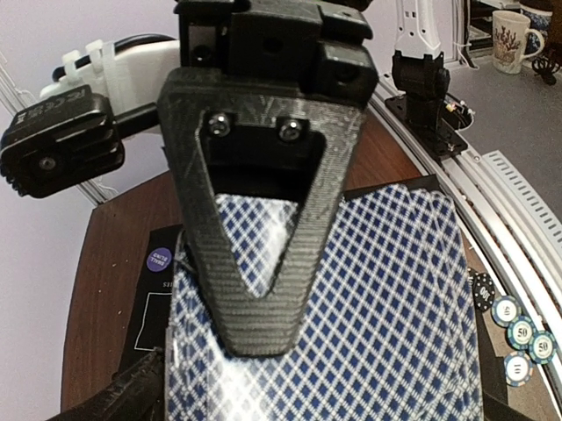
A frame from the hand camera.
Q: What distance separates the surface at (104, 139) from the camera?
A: 9.3 centimetres
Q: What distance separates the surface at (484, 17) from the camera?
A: 75.8 centimetres
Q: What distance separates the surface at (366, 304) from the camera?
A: 6.9 centimetres
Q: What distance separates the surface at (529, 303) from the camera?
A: 26.0 centimetres
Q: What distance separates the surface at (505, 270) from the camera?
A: 29.4 centimetres
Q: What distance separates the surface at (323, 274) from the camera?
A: 7.5 centimetres
